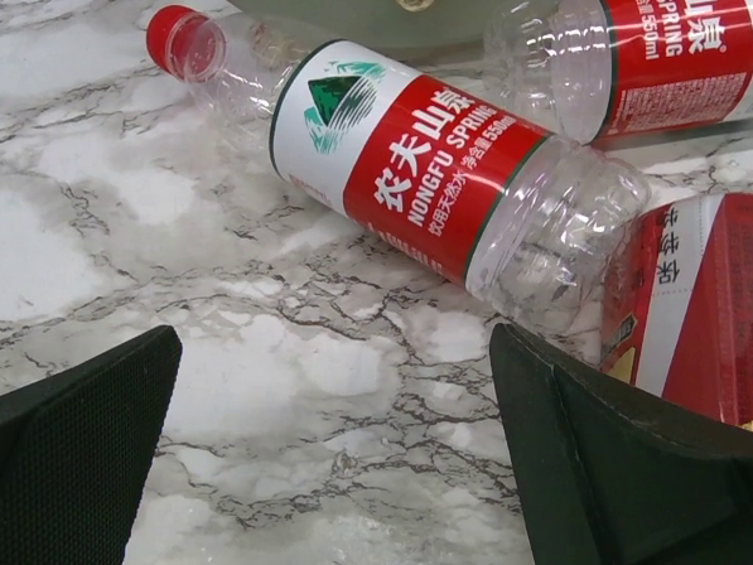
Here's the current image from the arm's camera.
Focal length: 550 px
### Where's the red cap located at [174, 25] relative to the claw, left or right?
left

### Tell me the distance from the camera to the red cap located at [174, 25]. Answer in m. No need to be exact.
0.25 metres

